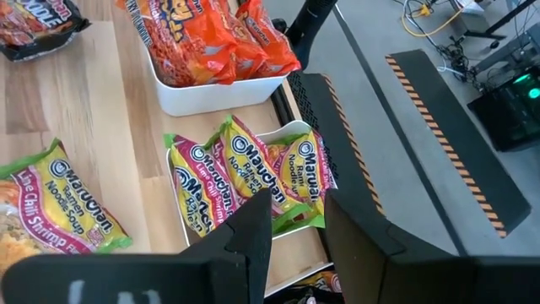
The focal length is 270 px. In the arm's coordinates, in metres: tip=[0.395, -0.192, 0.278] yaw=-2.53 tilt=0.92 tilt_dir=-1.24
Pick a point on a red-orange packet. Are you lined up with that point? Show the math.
Red-orange packet: at (282, 63)
Going straight down, the gripper lands at: (204, 270)
Offset right in the image ≈ 0.058 m
Offset up in the image ≈ 0.260 m
Image right, in the arm's axes = (cos(yaw), sin(yaw)) = (cos(-2.53), sin(-2.53)) = (-0.819, -0.574)
Image up, in the arm's axes = (-sin(yaw), cos(yaw)) = (0.574, -0.819)
Move = offset right * image right + offset up * image up = 0.058 * (-0.819, -0.574) + 0.260 * (0.574, -0.819) = (0.102, -0.246) m
Goal = tip + move = (0.395, -0.192) + (0.102, -0.246) = (0.497, -0.438) m
Distance to move = sqrt(0.102^2 + (-0.246)^2) = 0.266 m
Lined up (within 0.02 m)? 0.266 >= 0.02, so no
